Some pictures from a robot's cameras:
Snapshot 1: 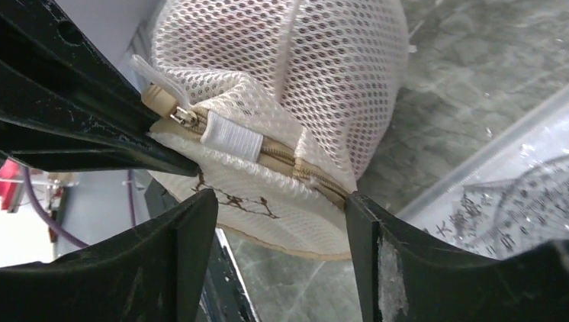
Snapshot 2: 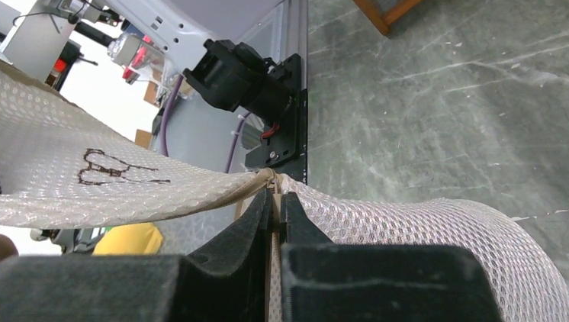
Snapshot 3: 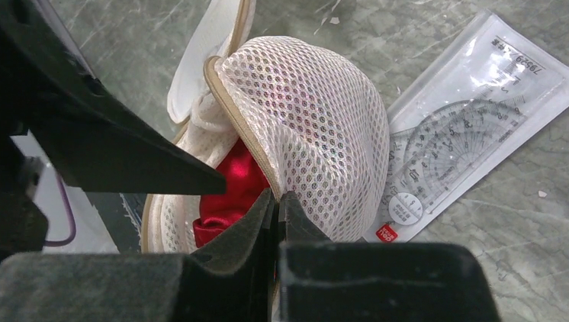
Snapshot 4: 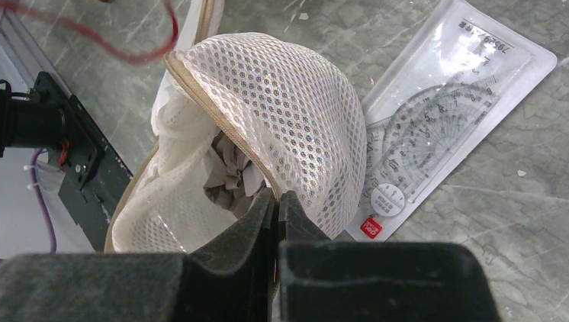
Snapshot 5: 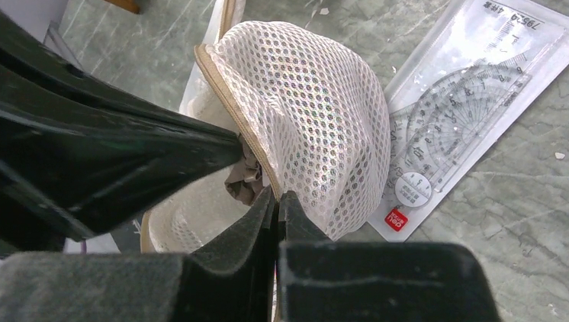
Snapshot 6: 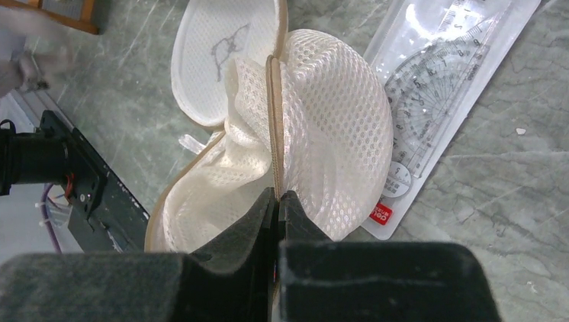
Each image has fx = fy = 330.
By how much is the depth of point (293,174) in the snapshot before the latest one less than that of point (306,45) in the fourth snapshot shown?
12.5 centimeters

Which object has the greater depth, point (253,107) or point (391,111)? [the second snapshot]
Point (253,107)

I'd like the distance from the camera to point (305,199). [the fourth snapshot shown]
16.7 centimeters

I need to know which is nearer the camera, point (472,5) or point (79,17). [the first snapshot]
Point (472,5)

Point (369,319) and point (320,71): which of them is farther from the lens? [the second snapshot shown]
Point (320,71)

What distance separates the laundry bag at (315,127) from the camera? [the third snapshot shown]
17.4 centimeters

